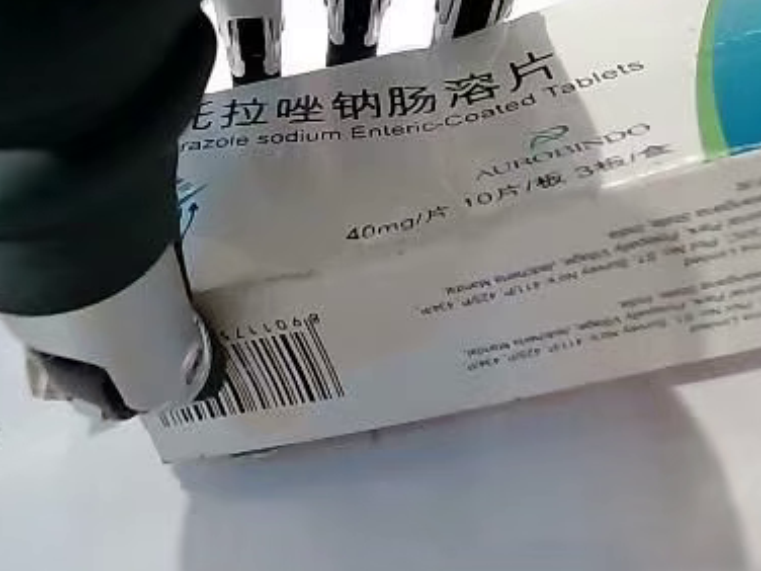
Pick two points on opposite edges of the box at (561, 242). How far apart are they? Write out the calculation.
Real span ≈ 5.7 cm
Edges: (514, 24), (592, 382)
Span in the image = √((592 - 514)² + (382 - 24)²) = 366 px
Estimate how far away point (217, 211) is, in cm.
9.6
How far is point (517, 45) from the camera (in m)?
0.098
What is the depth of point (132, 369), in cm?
7.3
